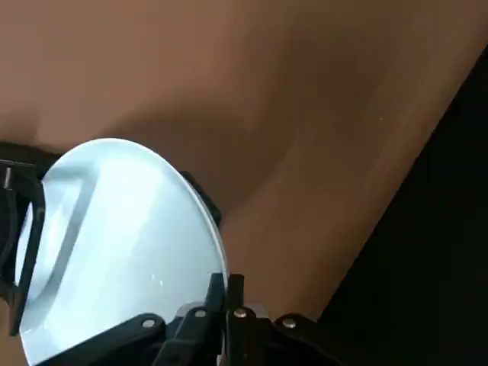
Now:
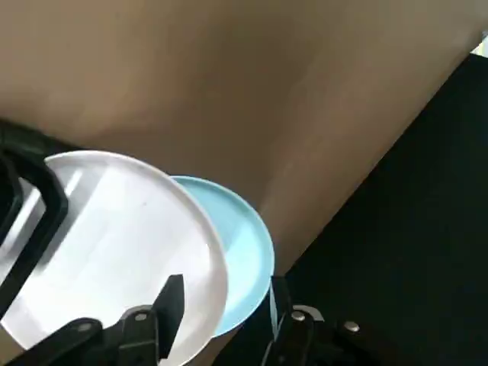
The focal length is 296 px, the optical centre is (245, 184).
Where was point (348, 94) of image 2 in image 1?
[353, 19]
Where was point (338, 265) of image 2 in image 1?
[408, 256]
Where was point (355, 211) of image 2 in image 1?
[421, 183]
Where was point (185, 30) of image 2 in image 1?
out of view
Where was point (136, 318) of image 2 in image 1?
on the gripper
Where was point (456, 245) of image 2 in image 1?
out of view
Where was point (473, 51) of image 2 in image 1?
out of view
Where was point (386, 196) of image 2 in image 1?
[462, 156]
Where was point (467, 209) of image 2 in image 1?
out of view
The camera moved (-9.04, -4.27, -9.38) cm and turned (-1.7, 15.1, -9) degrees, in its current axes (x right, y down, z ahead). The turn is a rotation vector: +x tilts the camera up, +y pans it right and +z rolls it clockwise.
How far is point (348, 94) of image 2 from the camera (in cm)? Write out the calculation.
Same point in image 1: (353, 19)
Lens distortion: small
Without the rotation = (353, 19) rotated by (1.7, -15.1, 9) degrees = (295, 31)
Disparity in y = 31 - 94 = -63 px
Pixels from centre = 31 - 184 = -153 px
Depth = (focal length × move down - pixels from centre × move ahead) / disparity = (296 × (-4.27) - (-153) × (-9.38)) / (-63) = (-1263.92 - 1435.14) / (-63) = -2699.06 / (-63) = 42.8 cm
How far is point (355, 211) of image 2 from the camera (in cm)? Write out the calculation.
Same point in image 1: (421, 183)
Lens distortion: small
Without the rotation = (421, 183) rotated by (1.7, -15.1, 9) degrees = (327, 194)
Disparity in x = 327 - 355 = -28 px
Pixels from centre = 327 - 245 = 82 px
Depth = (focal length × move right - pixels from centre × move ahead) / disparity = (296 × (-9.04) - 82 × (-9.38)) / (-28) = (-2675.84 - (-769.16)) / (-28) = -1906.68 / (-28) = 68.1 cm
